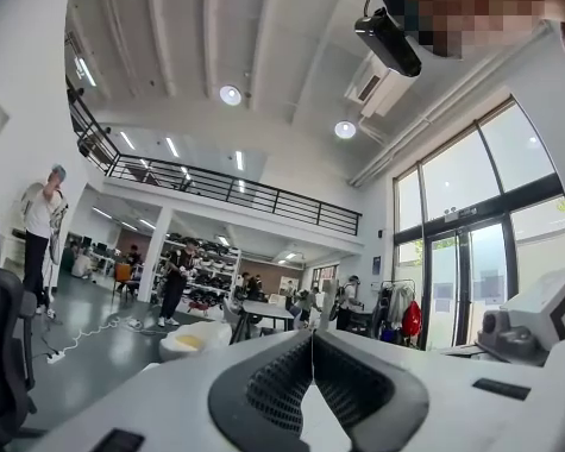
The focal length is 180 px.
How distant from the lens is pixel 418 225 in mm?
3128

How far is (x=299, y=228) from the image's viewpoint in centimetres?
444.3

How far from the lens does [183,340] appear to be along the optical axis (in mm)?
1695

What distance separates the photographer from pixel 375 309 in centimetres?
271.6

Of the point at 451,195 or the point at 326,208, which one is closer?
the point at 451,195

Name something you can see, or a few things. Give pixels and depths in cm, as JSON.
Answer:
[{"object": "egg chair", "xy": [190, 340], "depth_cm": 170.3}]

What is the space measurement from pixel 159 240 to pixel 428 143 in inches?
249.27

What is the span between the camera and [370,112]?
3.442m

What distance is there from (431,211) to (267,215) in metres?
3.652

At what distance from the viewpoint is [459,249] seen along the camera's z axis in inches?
80.81

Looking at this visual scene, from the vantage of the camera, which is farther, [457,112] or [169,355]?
[457,112]

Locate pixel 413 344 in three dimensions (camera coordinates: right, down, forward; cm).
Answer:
(221.8, 204.7, 219.8)

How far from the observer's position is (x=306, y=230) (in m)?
4.456

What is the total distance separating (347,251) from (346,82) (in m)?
4.345

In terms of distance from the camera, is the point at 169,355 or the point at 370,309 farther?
the point at 370,309

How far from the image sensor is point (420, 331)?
7.505 feet

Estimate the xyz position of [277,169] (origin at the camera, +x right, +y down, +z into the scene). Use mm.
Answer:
(-157, -1632, 5134)

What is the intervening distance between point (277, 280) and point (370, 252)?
4294mm
